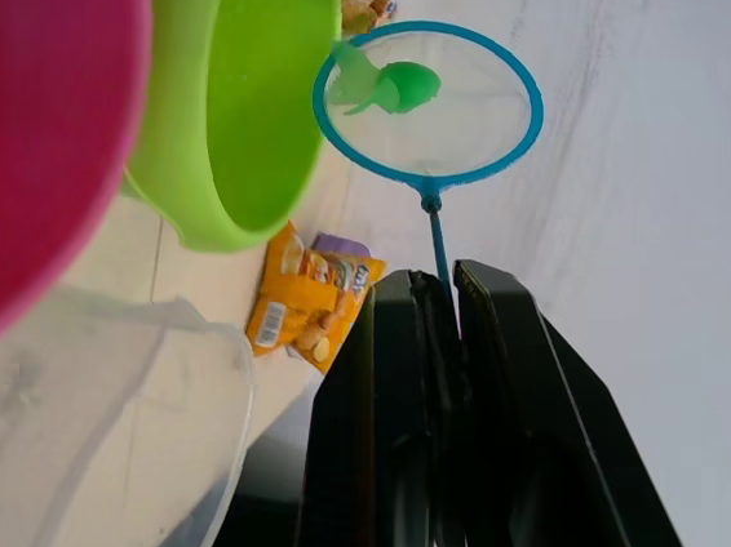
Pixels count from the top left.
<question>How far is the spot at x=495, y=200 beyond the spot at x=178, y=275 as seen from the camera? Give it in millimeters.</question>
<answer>From the viewpoint, the spot at x=495, y=200 is farther than the spot at x=178, y=275 by approximately 363 millimetres.</answer>
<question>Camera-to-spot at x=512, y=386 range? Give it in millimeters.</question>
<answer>The distance from the camera to the spot at x=512, y=386 is 61 millimetres.</answer>
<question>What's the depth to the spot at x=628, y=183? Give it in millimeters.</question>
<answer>The spot at x=628, y=183 appears at a camera distance of 641 millimetres.</answer>
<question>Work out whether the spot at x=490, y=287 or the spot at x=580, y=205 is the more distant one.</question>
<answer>Out of the spot at x=490, y=287 and the spot at x=580, y=205, the one further from the camera is the spot at x=580, y=205.</answer>
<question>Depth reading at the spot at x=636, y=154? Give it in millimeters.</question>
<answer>From the viewpoint of this photo, the spot at x=636, y=154 is 634 millimetres away.</answer>
